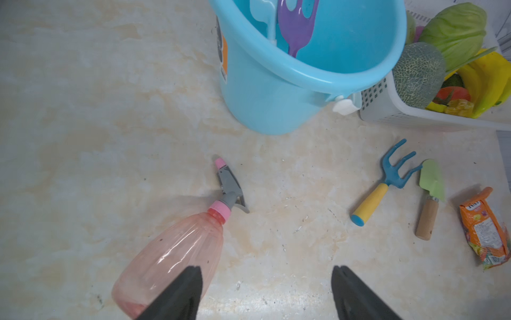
1. If the pink translucent plastic spray bottle located at (x=189, y=244) and the yellow handle located at (x=364, y=211) are sorted by x with reverse=True, which ends up last, the yellow handle located at (x=364, y=211) or the pink translucent plastic spray bottle located at (x=189, y=244)?
the pink translucent plastic spray bottle
2. If this photo were flipped vertically, top to bottom, would the pink translucent plastic spray bottle located at (x=189, y=244) be on the left or right side of the yellow handle located at (x=364, y=211)?
left
